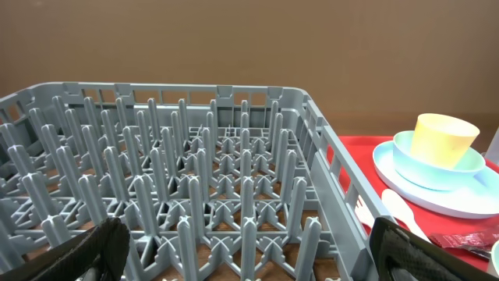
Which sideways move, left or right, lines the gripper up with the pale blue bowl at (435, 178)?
Right.

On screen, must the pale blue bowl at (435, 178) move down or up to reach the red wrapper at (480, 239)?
Down.

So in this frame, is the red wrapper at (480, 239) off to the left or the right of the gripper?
Right.

